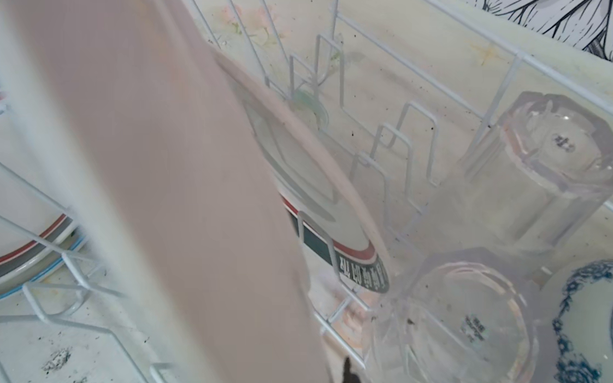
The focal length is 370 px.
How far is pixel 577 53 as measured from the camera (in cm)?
34.2

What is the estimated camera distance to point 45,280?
0.30 m

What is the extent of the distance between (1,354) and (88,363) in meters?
0.07

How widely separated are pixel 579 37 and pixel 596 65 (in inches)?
1.59

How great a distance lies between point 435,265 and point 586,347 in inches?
4.68

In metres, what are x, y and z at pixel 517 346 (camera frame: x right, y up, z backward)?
(0.089, -0.061, -0.149)

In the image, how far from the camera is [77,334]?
0.28 m

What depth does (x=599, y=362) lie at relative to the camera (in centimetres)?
19.1

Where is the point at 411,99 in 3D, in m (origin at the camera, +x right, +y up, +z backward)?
(0.099, 0.081, -0.336)

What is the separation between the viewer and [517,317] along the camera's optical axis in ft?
0.50

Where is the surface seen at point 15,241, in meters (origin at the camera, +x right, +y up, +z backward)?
(-0.215, -0.034, -0.290)

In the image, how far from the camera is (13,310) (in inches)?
11.44

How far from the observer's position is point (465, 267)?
159mm

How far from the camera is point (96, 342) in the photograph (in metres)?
0.28

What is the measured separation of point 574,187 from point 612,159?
1.04 inches

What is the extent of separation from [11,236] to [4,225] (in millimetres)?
11

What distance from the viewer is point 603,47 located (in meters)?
0.35

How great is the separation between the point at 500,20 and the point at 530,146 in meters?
0.25
